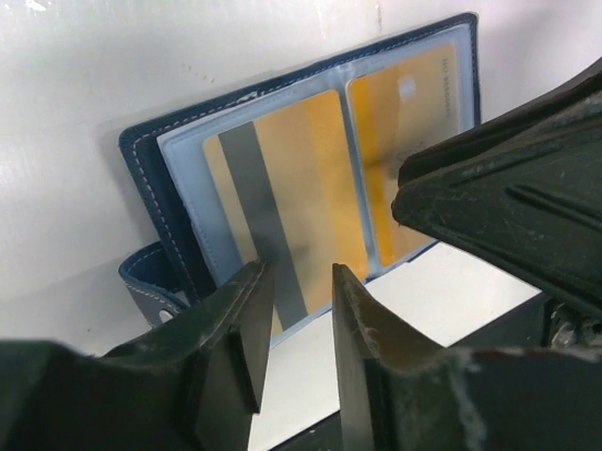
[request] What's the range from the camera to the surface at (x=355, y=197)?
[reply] ~6.8 inches
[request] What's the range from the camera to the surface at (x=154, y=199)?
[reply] ~5.4 inches
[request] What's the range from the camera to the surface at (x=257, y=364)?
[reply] ~4.5 inches
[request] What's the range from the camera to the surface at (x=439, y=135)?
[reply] ~7.3 inches
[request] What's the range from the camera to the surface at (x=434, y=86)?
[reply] ~6.9 inches
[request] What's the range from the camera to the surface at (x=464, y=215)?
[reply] ~5.2 inches
